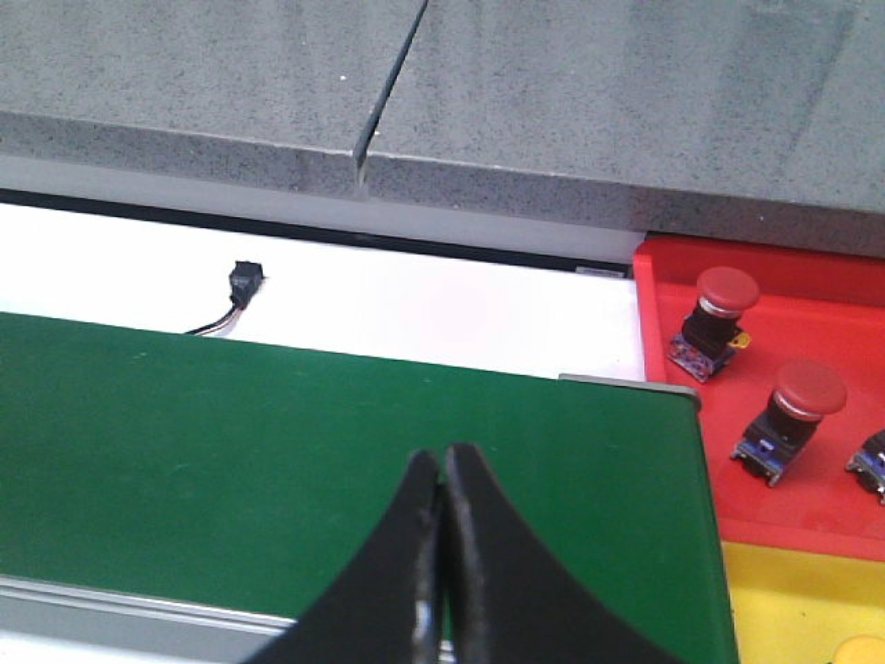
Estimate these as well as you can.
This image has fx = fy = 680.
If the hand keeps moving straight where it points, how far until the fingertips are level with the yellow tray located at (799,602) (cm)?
I'd say 19.4 centimeters.
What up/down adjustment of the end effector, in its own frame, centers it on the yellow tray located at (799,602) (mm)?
It's 202 millimeters down in the gripper's frame.
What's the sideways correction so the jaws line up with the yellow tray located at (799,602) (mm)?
My estimate is 189 millimeters right.
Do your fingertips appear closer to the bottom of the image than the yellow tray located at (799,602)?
No.
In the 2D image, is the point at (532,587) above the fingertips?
No.
